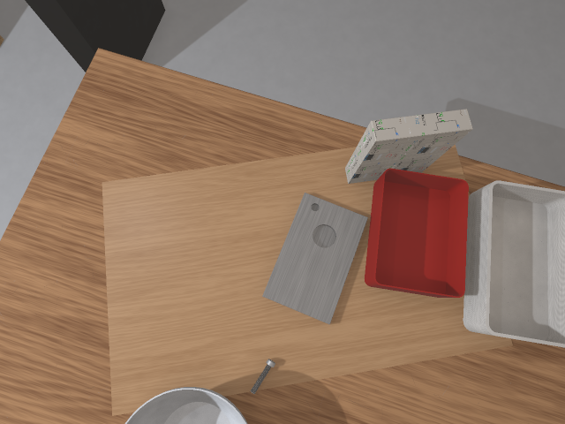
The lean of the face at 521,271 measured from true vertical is 90°.
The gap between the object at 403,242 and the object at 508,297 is 27 millimetres.
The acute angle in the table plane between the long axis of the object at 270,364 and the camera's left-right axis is 56°.
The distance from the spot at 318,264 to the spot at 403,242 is 140 millimetres.
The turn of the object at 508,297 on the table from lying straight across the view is 81°.
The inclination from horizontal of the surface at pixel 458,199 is 90°.
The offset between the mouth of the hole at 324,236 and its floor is 7 millimetres.
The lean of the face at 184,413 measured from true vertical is 90°.
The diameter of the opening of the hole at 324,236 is 36 millimetres.
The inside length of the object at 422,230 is 168 millimetres.
